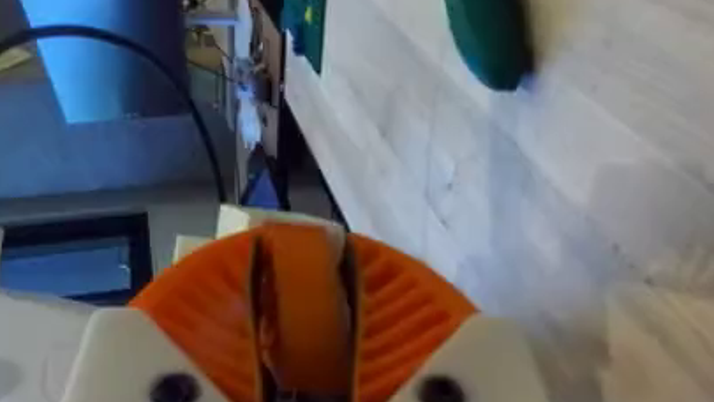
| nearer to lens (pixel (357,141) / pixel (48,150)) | pixel (357,141) |
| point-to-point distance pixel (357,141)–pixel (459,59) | 22.2 cm |
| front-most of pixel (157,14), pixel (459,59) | pixel (459,59) |
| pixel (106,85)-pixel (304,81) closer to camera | pixel (304,81) |
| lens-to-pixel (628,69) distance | 27.4 cm |
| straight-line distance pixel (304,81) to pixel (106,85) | 106.3 cm |
